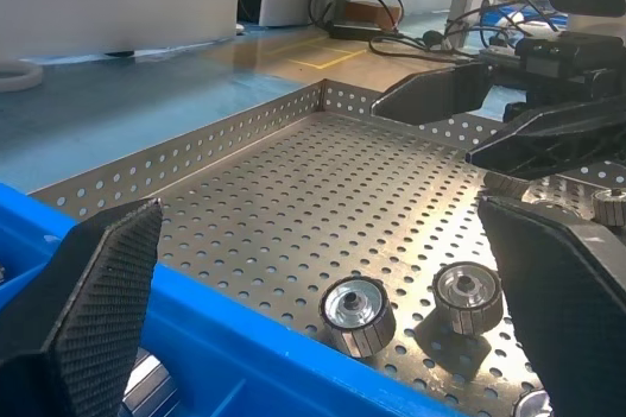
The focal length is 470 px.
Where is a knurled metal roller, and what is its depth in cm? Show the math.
Location: (466, 288)
Edges: (468, 263), (468, 334)
Size in pixels = 334 - 263 = 71 px
Actual size ≈ 3.9 cm
Depth = focal length × actual size / size in pixels = 470 × 3.9 / 71 = 25.8 cm
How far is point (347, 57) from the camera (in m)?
0.86
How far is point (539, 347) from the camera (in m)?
0.08
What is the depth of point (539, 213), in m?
0.08
